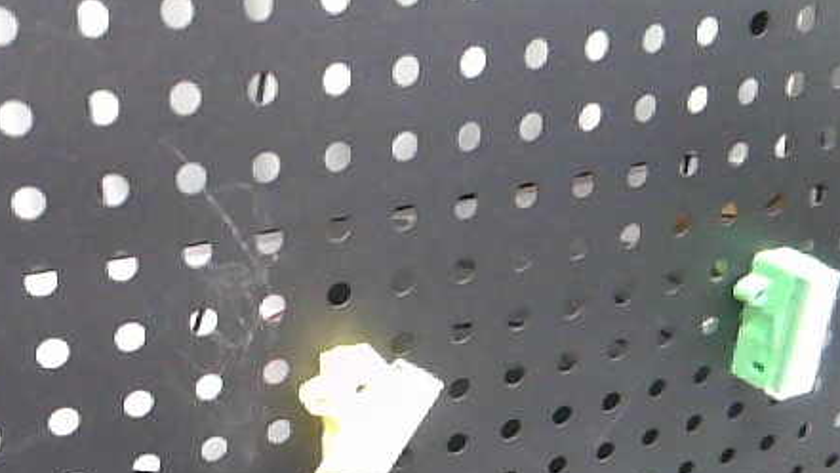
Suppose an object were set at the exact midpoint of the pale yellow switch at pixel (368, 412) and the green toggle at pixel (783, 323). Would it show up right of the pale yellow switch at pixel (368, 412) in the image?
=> yes
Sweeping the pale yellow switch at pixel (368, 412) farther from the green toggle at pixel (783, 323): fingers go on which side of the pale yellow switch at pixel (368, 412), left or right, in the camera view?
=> right
